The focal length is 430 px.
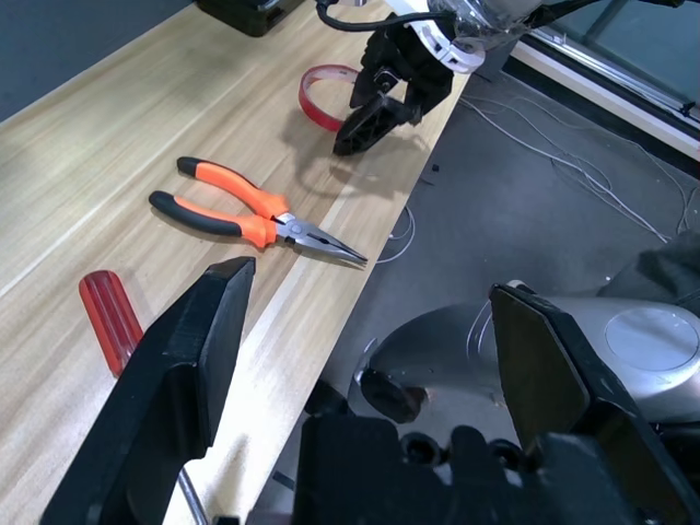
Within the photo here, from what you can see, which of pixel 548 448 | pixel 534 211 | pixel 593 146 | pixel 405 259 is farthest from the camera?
pixel 593 146

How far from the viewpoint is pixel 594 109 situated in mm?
1739

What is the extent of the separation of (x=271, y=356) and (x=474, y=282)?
92.2cm

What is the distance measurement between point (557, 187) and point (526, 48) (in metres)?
0.633

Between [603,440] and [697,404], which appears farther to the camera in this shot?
[697,404]

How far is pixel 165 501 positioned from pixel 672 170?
2.106 meters

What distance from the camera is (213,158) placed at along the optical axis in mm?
362

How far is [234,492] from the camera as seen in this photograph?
23.9 cm

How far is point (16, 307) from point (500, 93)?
1755 millimetres

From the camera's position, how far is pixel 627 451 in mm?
76

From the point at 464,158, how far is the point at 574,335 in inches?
54.50

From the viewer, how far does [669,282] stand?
71.1cm

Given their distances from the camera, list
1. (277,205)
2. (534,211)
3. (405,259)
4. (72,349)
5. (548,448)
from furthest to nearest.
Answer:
(534,211) > (405,259) > (277,205) > (72,349) > (548,448)

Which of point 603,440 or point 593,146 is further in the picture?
point 593,146

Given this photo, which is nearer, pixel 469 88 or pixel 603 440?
pixel 603 440

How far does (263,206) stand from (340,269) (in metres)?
0.077

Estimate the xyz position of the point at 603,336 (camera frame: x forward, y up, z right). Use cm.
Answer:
(32.8, -5.5, 19.4)

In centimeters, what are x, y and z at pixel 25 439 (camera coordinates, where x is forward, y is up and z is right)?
(23.2, -9.5, -17.4)

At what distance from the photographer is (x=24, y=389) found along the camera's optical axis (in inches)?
9.63

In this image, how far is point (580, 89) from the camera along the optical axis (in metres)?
1.714

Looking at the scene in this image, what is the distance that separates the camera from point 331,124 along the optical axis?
0.409m

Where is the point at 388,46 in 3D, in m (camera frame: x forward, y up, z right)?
(0.301, 0.152, 0.028)

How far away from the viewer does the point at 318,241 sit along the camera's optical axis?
331mm
